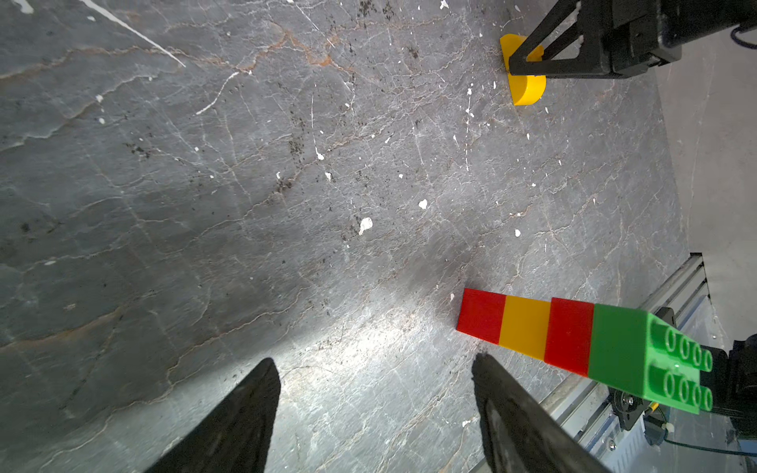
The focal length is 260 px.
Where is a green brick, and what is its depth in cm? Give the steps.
Location: (645, 358)
Endpoints: (640, 396), (663, 322)
Size in pixels = sqrt((663 - 640)^2 + (396 - 322)^2) = 77 px
True size ≈ 3.0 cm
Distance = focal length * true size / size in pixels = 260 * 3.0 / 77 = 10.1 cm
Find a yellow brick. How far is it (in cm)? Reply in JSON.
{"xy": [526, 312], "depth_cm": 16.2}
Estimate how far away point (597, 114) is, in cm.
34.3
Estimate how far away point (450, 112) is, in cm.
22.1
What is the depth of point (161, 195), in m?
0.13
